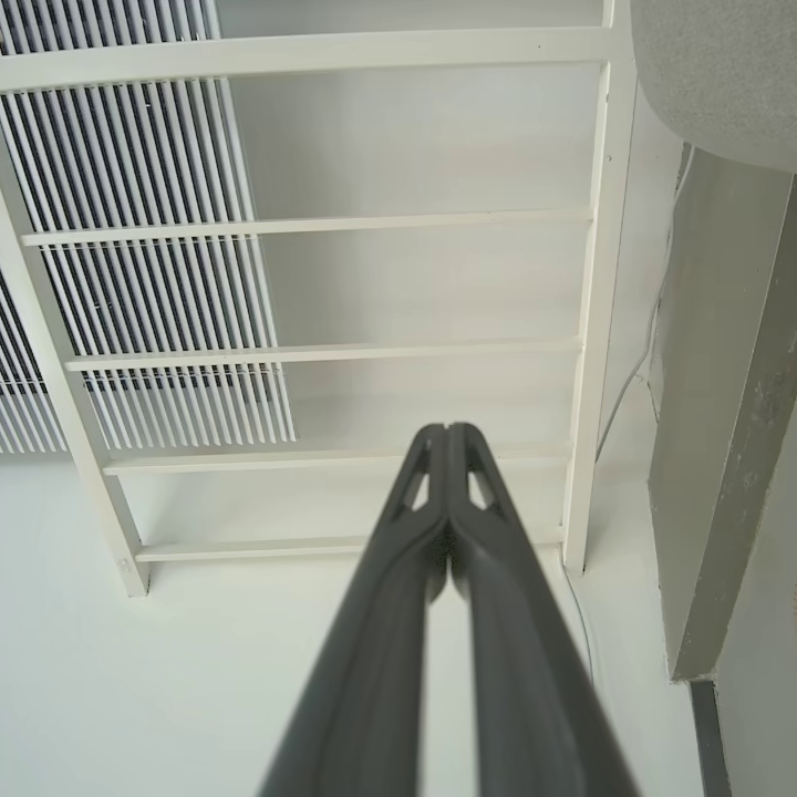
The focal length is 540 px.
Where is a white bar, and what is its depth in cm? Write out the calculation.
Position in the image: (532, 344)
Edge pixels: (66, 363), (580, 343)
Apparent size = √((580 − 66)² + (363 − 343)²) = 514 px
Real size ≈ 82.8 cm
Distance from the camera = focal length × real size ÷ apparent size = 540 × 82.8 ÷ 514 = 87.0 cm
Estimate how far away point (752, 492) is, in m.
0.807
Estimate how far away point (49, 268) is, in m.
0.827
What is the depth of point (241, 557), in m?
1.075
